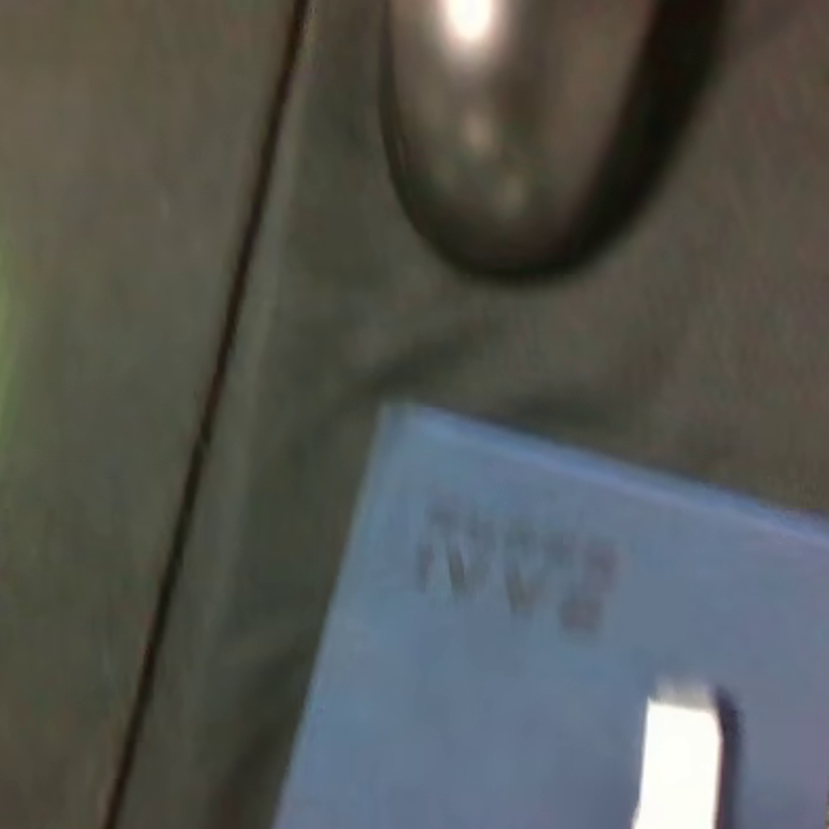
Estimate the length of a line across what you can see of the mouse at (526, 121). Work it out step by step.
Real span: about 5.0 cm
Edge pixels: (382, 121), (627, 121)
Apparent span = 627 - 382 = 245 px
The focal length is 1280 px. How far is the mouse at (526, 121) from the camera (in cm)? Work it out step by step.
Distance from the camera = focal length * real span / apparent span = 1280 * 5.0 / 245 = 26.1 cm
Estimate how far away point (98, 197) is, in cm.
30.5
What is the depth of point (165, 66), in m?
0.300
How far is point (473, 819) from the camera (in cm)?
28.0
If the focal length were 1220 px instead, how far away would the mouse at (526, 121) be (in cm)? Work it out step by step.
Distance from the camera = focal length * real span / apparent span = 1220 * 5.0 / 245 = 24.9 cm
